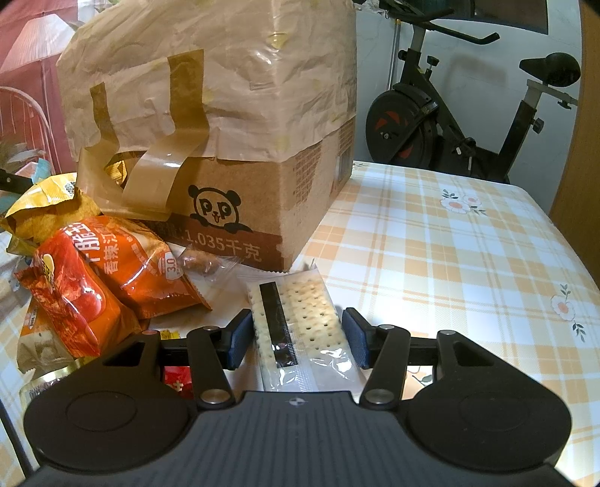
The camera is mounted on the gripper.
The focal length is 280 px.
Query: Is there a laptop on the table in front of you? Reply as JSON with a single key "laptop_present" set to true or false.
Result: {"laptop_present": false}
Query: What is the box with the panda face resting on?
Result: The box is on the table covered with a checked cloth.
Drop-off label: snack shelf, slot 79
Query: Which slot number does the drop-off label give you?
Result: Slot 79
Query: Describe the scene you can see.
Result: A table with a checked, floral cloth holds a brown cardboard box with a panda face on it and a pile of brightly packaged snacks. A black gripper is in the foreground, with a clear-wrapped cracker between its fingers. An exercise bike stands against the wall in the background.
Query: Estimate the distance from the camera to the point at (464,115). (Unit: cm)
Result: roughly 106.5 cm
